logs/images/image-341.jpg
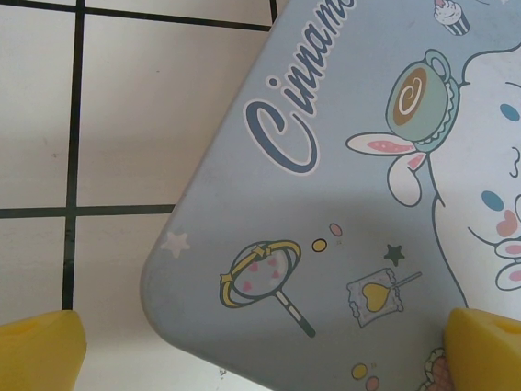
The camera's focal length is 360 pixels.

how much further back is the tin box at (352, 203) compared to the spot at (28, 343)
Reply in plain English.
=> Taking the spot at (28, 343) as the reference, the tin box at (352, 203) is farther away by 0.021 m.
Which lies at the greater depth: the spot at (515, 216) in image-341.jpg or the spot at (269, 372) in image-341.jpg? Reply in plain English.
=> Between the spot at (515, 216) in image-341.jpg and the spot at (269, 372) in image-341.jpg, the greater distance from the camera belongs to the spot at (515, 216) in image-341.jpg.
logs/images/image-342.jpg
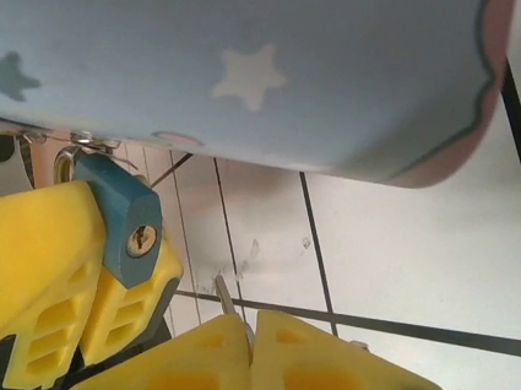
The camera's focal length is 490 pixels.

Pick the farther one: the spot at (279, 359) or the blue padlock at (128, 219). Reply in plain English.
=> Measured from the camera, the farther of the spot at (279, 359) and the blue padlock at (128, 219) is the blue padlock at (128, 219).
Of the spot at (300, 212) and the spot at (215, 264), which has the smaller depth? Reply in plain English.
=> Comparing the spot at (300, 212) with the spot at (215, 264), the nearer to the camera is the spot at (300, 212).
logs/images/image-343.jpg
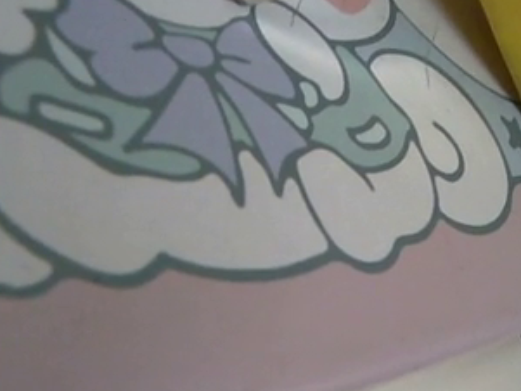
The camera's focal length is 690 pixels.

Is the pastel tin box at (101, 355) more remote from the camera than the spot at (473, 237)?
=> no
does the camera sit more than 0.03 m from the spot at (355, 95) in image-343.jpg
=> yes
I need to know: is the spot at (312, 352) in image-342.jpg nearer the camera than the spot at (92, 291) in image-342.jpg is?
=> yes
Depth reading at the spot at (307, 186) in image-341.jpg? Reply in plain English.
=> The depth of the spot at (307, 186) in image-341.jpg is 0.093 m.
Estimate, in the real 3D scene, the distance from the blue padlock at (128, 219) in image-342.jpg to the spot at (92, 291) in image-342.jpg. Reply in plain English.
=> The distance separating the blue padlock at (128, 219) in image-342.jpg and the spot at (92, 291) in image-342.jpg is roughly 0.026 m.
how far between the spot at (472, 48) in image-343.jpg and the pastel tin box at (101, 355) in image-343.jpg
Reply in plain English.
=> The segment joining the spot at (472, 48) in image-343.jpg and the pastel tin box at (101, 355) in image-343.jpg has a length of 0.062 m.
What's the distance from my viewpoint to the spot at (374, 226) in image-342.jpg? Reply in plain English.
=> Judging by eye, the spot at (374, 226) in image-342.jpg is 0.162 m from the camera.
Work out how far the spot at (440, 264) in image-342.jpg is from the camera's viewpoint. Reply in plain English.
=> In camera coordinates, the spot at (440, 264) in image-342.jpg has a depth of 0.138 m.
